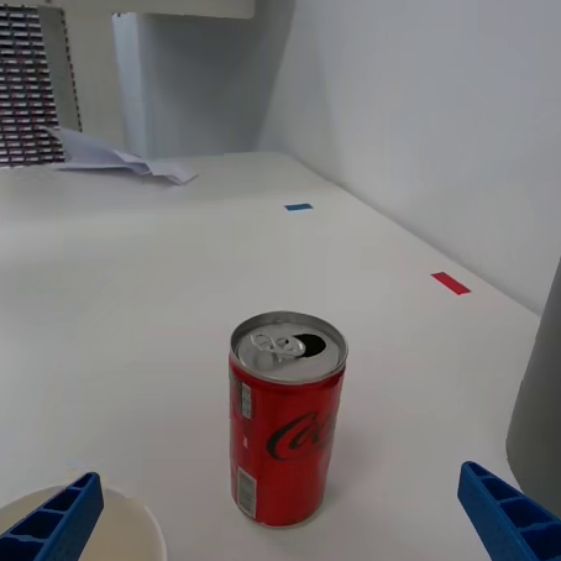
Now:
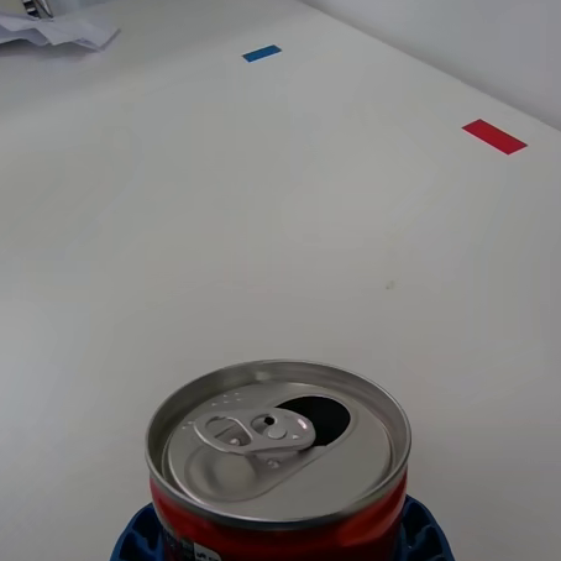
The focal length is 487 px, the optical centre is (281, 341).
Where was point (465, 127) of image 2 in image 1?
[432, 275]
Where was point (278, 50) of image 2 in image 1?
[311, 207]
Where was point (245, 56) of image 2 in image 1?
[286, 206]
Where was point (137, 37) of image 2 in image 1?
[210, 182]
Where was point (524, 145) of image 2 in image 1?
[469, 291]
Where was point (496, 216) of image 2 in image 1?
[443, 327]
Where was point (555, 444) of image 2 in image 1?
[459, 451]
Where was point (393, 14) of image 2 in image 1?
[393, 199]
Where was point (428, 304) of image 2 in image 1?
[391, 367]
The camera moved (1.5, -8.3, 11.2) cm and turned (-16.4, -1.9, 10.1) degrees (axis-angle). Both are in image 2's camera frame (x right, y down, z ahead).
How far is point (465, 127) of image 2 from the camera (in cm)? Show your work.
Match in image 1: (432, 275)
Lens distortion: small
Corrected for the turn = (432, 275) rotated by (16.4, 1.9, -10.1) degrees = (437, 91)
Shift in y = 91 − 127 = -36 px
Pixels from centre = 91 − 341 = -250 px
Depth = (focal length × move down − pixels from centre × move ahead) ÷ shift = (487 × (-8.3) − (-250) × 11.2) ÷ (-36) = (-4042.1 − (-2800)) ÷ (-36) = -1242.1 ÷ (-36) = 34.5 cm
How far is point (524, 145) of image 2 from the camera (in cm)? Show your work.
Match in image 1: (469, 291)
Lens distortion: small
Corrected for the turn = (469, 291) rotated by (16.4, 1.9, -10.1) degrees = (479, 102)
Shift in x = 479 − 524 = -45 px
Pixels from centre = 479 − 281 = 198 px
Depth = (focal length × move right − pixels from centre × move ahead) ÷ shift = (487 × 1.5 − 198 × 11.2) ÷ (-45) = (730.5 − 2217.6) ÷ (-45) = -1487.1 ÷ (-45) = 33.0 cm
